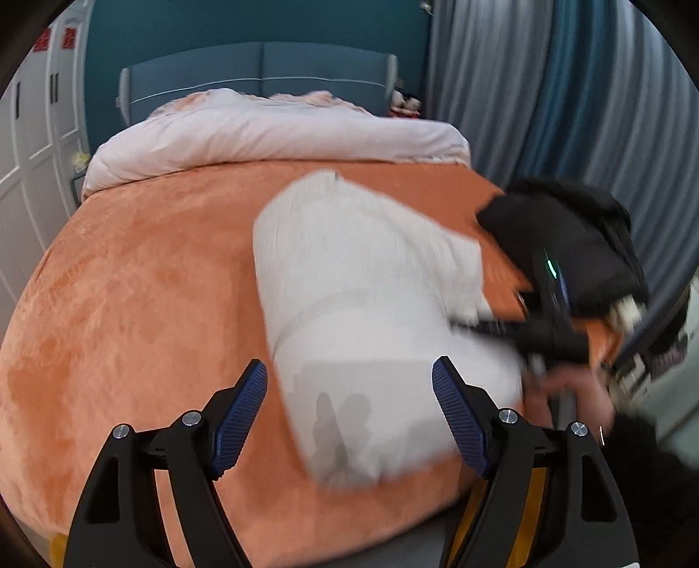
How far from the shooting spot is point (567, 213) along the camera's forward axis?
1.537 feet

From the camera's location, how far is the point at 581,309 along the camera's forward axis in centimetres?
40.2

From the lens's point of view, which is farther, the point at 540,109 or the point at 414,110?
the point at 414,110

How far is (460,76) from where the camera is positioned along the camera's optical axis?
52.08 inches

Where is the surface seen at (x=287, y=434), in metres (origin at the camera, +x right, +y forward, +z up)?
(-0.070, 0.255, -0.152)

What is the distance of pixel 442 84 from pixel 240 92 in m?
1.461

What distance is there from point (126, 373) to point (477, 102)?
2063 millimetres

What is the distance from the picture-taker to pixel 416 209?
0.675 m

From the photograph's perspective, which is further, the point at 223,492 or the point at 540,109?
the point at 540,109

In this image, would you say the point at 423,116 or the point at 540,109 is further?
the point at 423,116

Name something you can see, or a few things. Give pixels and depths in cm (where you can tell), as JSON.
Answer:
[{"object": "pale pink duvet", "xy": [271, 136], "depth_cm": 78.8}, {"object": "orange bedspread", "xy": [144, 306], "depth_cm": 34.2}, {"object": "cream-white padded garment", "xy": [363, 315]}, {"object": "black garment", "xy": [564, 245], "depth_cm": 44.3}]

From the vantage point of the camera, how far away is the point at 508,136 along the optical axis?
3.967 feet

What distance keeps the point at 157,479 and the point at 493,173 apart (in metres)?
1.928

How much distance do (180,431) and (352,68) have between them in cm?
204.5

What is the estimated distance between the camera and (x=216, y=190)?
0.652 m

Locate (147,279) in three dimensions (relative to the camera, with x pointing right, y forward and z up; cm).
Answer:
(-36.9, 38.1, 2.4)

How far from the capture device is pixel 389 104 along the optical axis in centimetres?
165.7

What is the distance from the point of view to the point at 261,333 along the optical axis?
34.8cm
